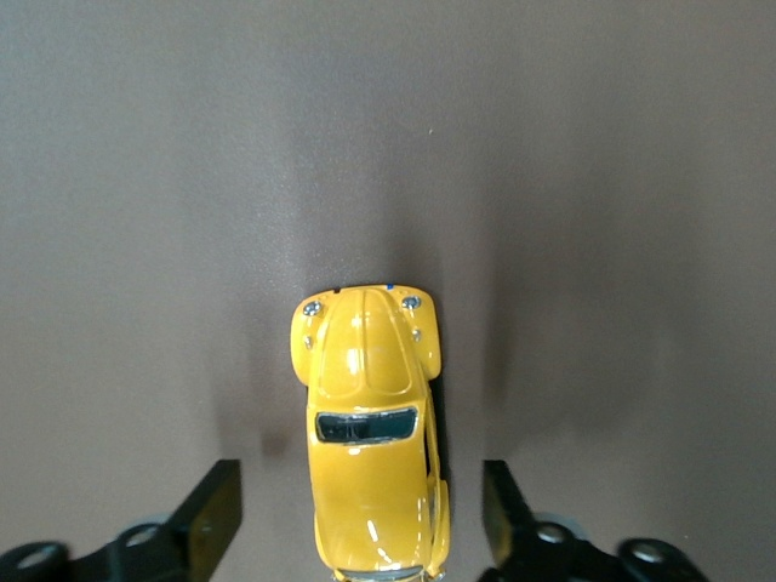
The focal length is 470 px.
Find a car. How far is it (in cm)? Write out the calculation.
Location: (369, 429)
Edge pixels: (307, 438), (436, 430)
Size in pixels = sqrt((436 - 307)**2 + (438 - 430)**2) = 129 px
Actual size ~ 3.9 cm
Depth = focal length * actual size / size in pixels = 470 * 3.9 / 129 = 14.2 cm
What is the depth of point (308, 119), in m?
0.151
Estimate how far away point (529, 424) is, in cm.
16.3
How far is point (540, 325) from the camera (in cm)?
15.8
